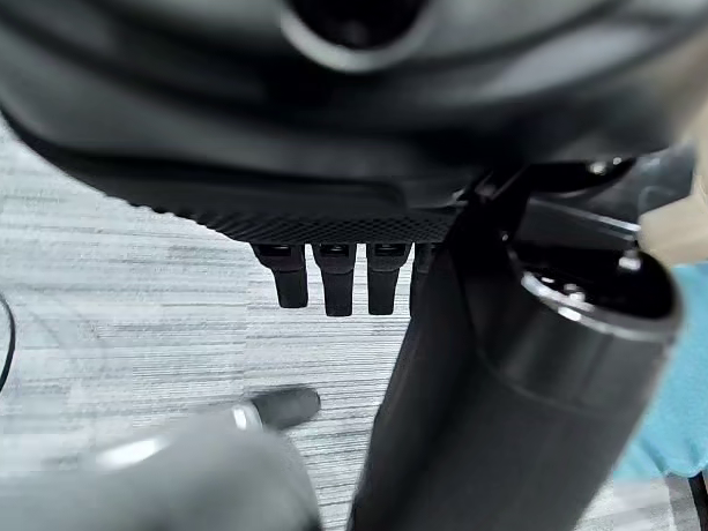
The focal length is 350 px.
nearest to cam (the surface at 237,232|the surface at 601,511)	surface at 237,232
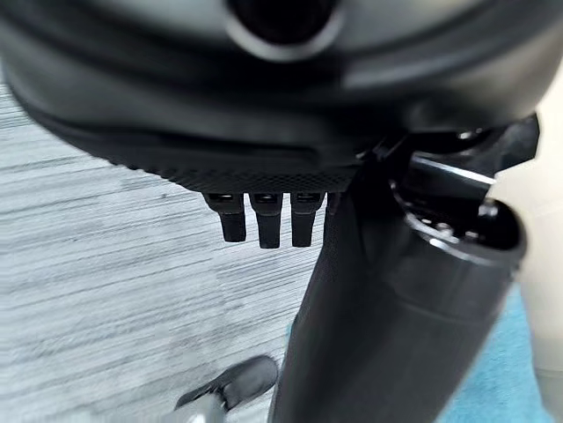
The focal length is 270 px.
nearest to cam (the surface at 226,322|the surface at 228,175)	surface at 228,175
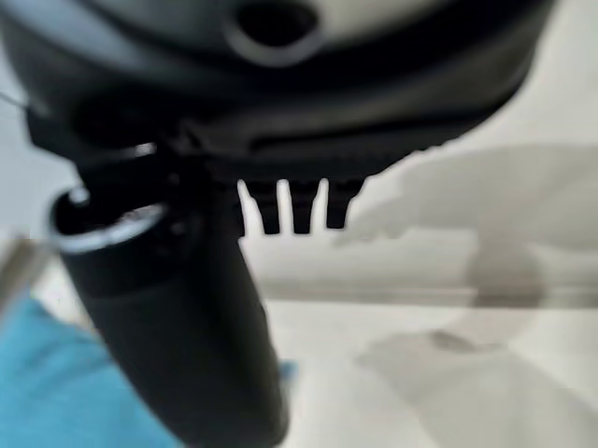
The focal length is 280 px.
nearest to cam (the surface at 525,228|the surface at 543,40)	surface at 543,40
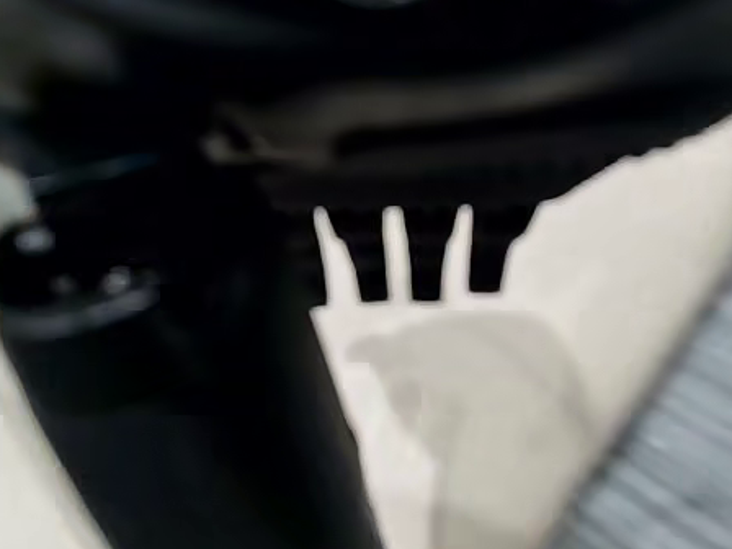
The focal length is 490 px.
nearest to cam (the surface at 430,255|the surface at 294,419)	surface at 294,419
